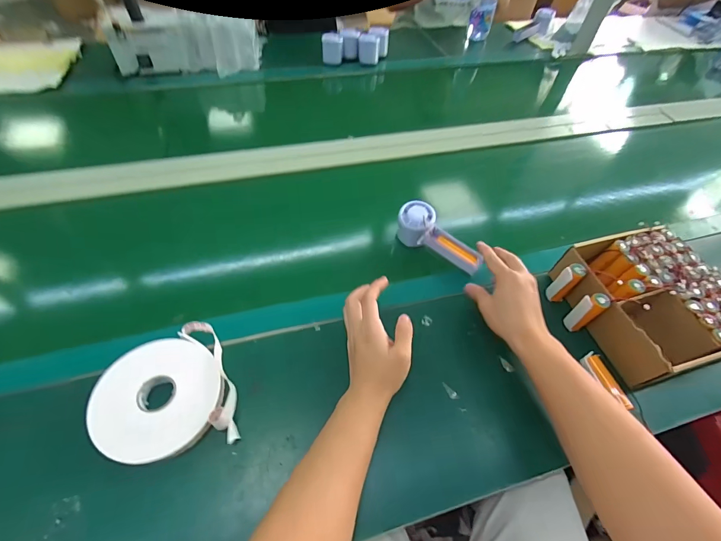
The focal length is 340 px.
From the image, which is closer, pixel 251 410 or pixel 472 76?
pixel 251 410

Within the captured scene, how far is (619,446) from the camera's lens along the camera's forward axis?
1.050ft

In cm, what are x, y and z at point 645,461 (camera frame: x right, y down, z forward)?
(25.5, 17.1, 30.8)

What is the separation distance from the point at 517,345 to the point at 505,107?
1282 mm

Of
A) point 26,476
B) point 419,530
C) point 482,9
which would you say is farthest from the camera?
point 482,9

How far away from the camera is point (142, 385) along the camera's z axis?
0.405 m

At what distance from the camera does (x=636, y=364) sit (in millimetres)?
436

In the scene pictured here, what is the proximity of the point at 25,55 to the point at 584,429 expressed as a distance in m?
1.426

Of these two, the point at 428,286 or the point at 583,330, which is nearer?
the point at 583,330

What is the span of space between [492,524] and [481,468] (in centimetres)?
20.4

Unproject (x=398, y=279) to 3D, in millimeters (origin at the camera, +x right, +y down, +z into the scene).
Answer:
(70, 17, 631)

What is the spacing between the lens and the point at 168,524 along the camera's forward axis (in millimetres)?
352

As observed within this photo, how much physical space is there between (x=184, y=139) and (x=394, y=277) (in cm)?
84.9

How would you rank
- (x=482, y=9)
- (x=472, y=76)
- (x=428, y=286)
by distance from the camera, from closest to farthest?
(x=428, y=286)
(x=482, y=9)
(x=472, y=76)

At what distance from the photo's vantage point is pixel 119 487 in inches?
14.13

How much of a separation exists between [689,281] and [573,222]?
0.201m

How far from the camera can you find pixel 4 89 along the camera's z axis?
2.624 feet

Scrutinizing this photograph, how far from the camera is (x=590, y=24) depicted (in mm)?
1088

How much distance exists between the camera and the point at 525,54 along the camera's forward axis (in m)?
1.229

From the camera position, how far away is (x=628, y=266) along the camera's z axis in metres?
0.493

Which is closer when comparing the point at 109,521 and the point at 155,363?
the point at 109,521

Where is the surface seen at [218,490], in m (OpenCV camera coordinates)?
(-0.153, 0.237, 0.371)

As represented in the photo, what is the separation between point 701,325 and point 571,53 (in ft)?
3.590
